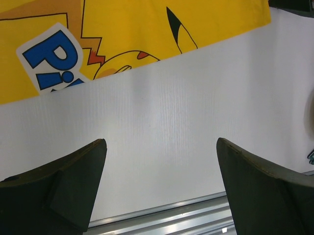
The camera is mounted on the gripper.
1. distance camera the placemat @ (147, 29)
I'd estimate 31.2 cm.
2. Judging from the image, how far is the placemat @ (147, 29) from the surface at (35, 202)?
The distance is about 30.2 cm.
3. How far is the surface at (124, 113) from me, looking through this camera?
About 32.4 cm.
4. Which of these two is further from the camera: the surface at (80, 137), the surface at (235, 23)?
The surface at (235, 23) is further away.
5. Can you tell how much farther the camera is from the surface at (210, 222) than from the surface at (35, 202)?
Approximately 36.8 cm.
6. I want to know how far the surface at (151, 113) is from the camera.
I'd estimate 34.0 cm.
